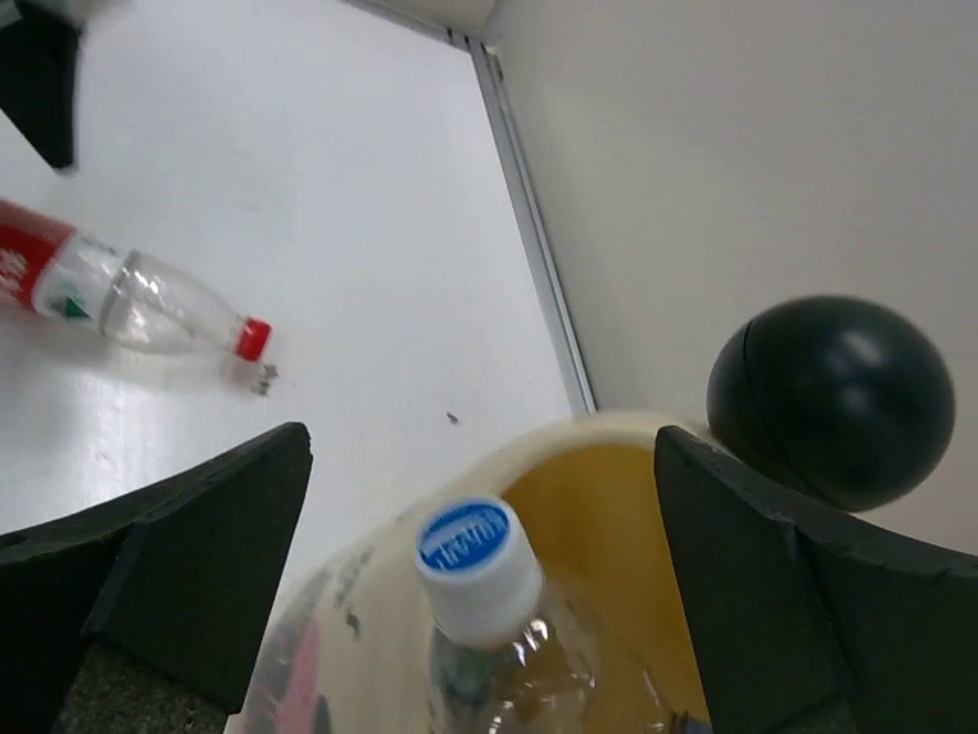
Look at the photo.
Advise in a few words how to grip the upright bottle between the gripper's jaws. Gently, without crushing the plastic.
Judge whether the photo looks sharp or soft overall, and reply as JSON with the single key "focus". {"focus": "soft"}
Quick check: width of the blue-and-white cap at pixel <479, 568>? 1.2 inches
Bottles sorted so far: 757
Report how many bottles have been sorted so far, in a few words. 757 bottles
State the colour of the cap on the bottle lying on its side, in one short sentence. The cap is red.
